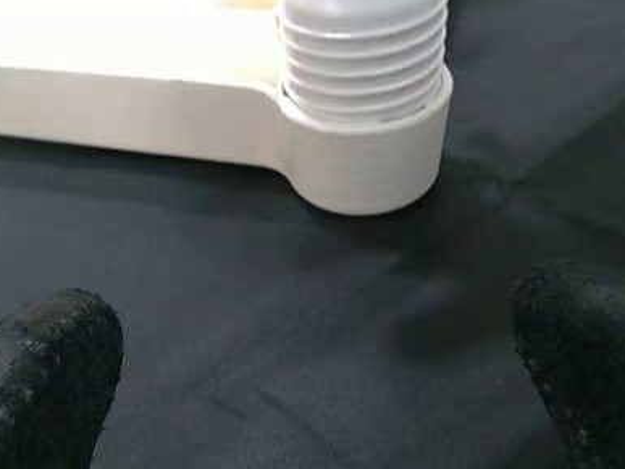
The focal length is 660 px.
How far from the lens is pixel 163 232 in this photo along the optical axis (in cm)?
22.5

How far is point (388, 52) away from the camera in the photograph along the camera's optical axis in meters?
0.187

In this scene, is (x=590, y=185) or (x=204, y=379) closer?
(x=204, y=379)

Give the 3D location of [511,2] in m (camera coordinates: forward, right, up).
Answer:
(0.330, 0.098, 0.114)

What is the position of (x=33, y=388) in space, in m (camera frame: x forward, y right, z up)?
(0.069, -0.030, -0.017)

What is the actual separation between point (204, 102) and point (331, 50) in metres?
0.058

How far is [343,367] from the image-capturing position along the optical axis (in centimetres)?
17.9

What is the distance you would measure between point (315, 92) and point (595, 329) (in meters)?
0.131

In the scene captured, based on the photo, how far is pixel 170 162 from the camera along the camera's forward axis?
25.4cm

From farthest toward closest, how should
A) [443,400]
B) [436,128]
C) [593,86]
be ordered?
[593,86]
[436,128]
[443,400]

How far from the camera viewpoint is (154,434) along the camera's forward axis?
0.547 feet

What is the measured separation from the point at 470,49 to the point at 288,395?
0.625 feet

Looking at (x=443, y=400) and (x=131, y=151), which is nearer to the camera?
(x=443, y=400)

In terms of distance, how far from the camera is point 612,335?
0.257 ft

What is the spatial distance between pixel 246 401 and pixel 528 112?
0.521 feet

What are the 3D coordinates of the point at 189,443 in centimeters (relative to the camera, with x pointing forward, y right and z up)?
(16.5, -3.1, -5.4)

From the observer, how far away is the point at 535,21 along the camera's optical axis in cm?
31.0

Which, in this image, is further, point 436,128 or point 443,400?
point 436,128

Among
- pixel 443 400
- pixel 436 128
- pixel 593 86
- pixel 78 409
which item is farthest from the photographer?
pixel 593 86

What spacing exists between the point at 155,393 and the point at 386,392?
62 millimetres

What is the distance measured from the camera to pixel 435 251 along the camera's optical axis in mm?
207

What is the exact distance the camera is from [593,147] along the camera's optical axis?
0.238 metres

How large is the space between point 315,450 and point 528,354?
8.0 cm
